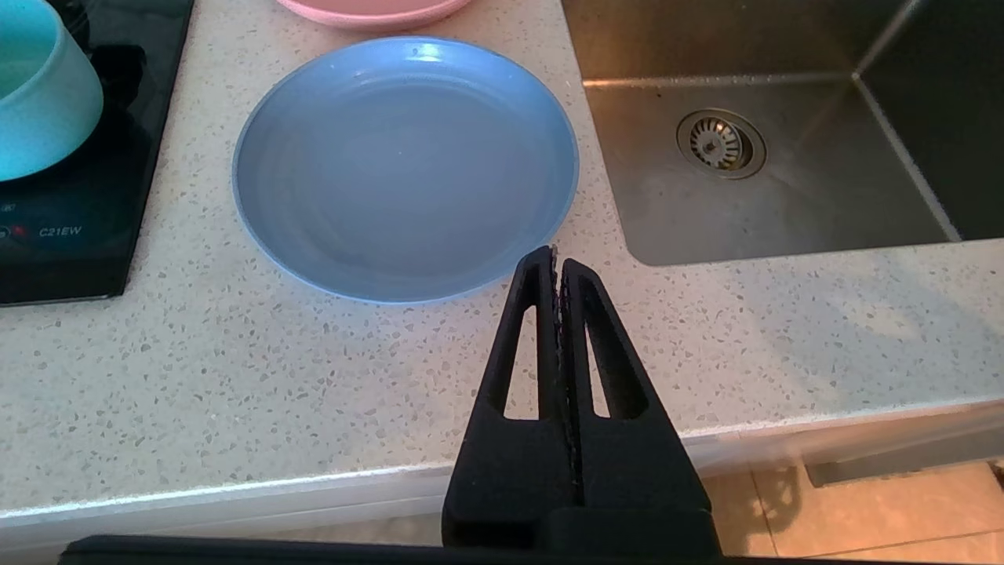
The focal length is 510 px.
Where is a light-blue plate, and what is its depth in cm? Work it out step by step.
Pixel: (404, 165)
Opposite edges: (232, 177), (578, 163)
Apparent size = √((578 − 232)² + (177 − 163)²) = 346 px
Real size ≈ 19.2 cm
Depth = focal length × real size ÷ apparent size = 510 × 19.2 ÷ 346 = 28.3 cm
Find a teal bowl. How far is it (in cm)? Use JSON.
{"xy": [44, 91], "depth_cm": 26.4}
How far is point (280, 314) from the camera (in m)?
0.261
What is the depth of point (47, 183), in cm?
28.1
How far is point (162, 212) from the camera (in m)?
0.281
